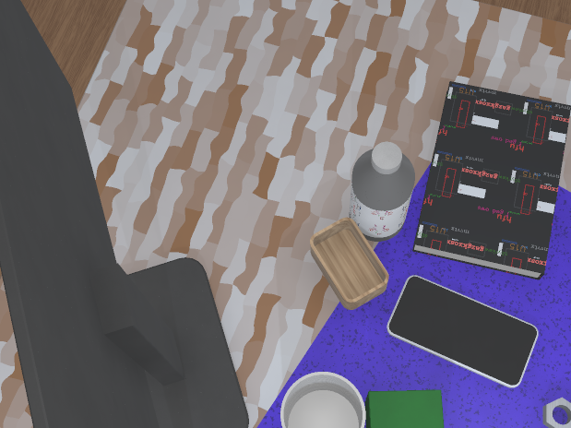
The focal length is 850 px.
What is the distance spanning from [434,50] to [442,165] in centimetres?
17.2

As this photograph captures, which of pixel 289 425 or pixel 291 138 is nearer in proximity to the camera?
pixel 289 425

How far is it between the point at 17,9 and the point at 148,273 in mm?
345

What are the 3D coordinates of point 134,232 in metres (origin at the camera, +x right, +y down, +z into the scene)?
(-0.180, 0.022, 1.015)

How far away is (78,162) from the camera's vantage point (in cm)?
84.6

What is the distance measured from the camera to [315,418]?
92.7cm

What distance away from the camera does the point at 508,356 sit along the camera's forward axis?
0.937m

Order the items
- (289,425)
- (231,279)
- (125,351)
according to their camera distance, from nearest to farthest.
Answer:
(125,351) < (289,425) < (231,279)

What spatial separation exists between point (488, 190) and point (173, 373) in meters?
0.412

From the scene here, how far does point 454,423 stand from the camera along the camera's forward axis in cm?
92.3

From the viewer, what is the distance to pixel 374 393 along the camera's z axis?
0.856 m

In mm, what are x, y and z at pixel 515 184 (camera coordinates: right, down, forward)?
(266, -34, 986)

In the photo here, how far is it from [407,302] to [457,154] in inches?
7.31

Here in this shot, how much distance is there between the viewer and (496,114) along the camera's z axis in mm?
1018

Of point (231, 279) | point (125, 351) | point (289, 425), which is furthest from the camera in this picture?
point (231, 279)

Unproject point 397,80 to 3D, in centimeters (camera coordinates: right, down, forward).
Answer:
(14.0, -16.7, 106.9)

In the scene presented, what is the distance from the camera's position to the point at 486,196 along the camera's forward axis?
98.3 cm

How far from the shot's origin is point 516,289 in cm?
97.0

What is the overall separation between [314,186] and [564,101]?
0.327 metres

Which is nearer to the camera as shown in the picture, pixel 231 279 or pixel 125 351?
pixel 125 351

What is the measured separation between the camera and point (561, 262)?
3.211ft

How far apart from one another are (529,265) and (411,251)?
0.436 ft
